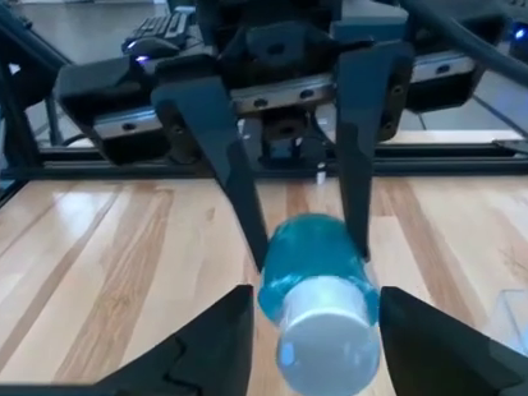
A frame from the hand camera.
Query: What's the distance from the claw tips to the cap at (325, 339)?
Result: 2.4cm
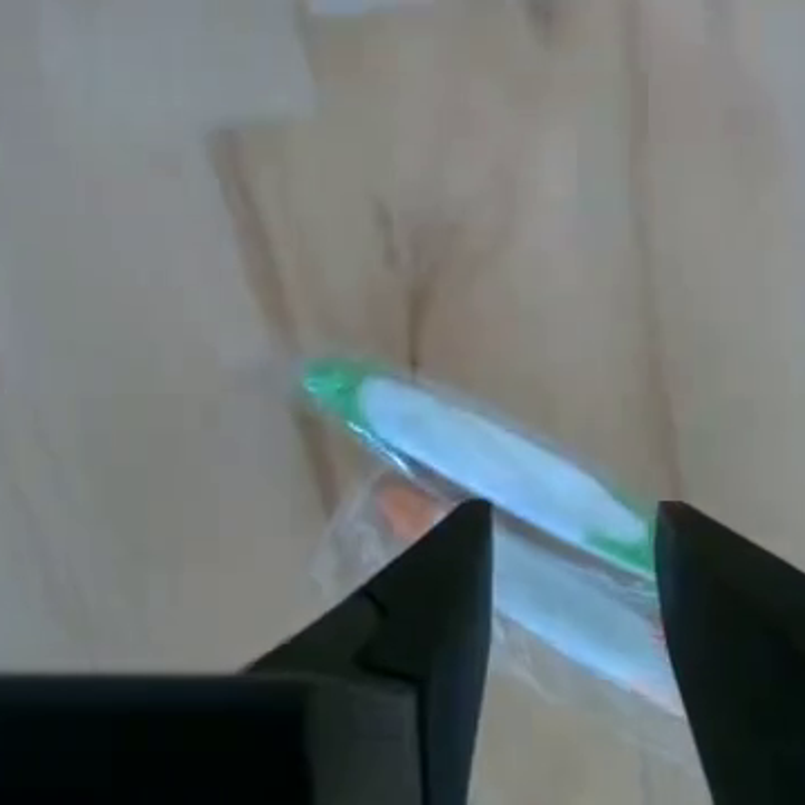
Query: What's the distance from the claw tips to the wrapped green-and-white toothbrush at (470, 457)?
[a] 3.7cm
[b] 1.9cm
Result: a
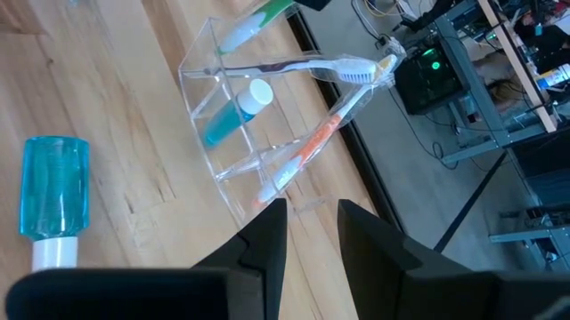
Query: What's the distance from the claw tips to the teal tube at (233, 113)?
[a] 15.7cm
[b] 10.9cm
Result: a
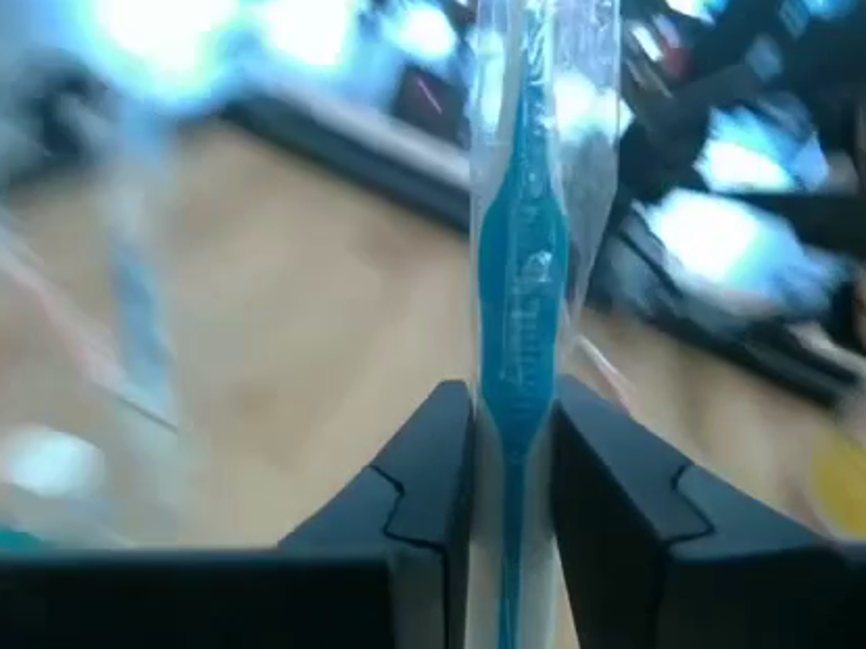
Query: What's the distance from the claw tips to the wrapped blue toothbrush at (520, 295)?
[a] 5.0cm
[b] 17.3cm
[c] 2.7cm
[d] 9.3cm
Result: c
